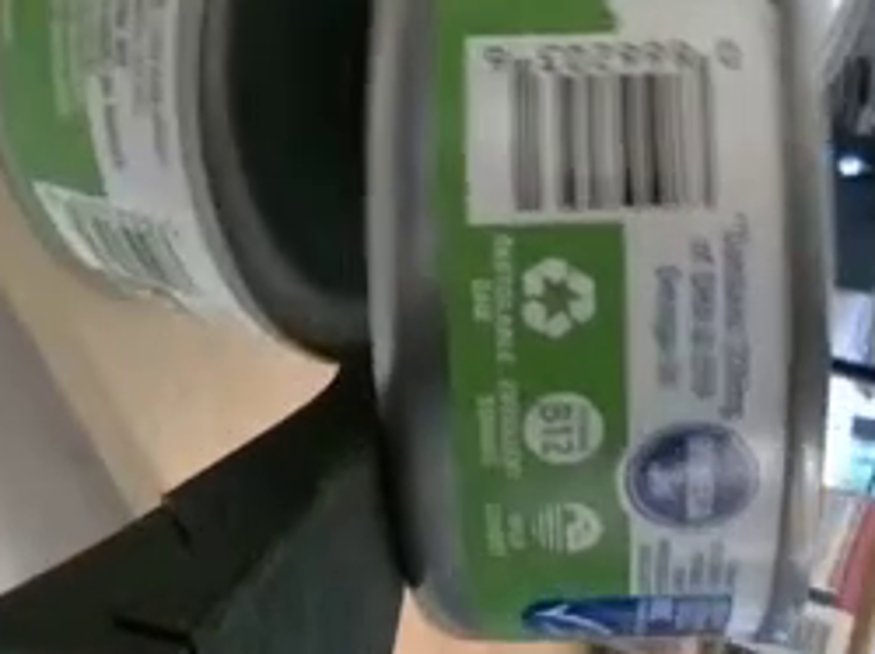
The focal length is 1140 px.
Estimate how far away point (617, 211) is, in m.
0.083
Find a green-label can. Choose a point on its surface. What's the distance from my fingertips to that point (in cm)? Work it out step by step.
Where the fingertips would meet: pixel (679, 419), depth ≈ 11.0 cm
Green-label can: pixel (600, 208), depth ≈ 8.3 cm
Ahead = object depth - fingertip depth = 8.3 - 11.0 = -2.7 cm
Right of the fingertips ≈ -0.8 cm
Down from the fingertips ≈ -2.0 cm
Straight-line distance = √(ahead² + right² + down²) = √((-2.7)² + (-0.8)² + (-2.0)²) = 3.5 cm
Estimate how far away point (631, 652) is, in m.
0.343
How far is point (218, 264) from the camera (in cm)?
11.8
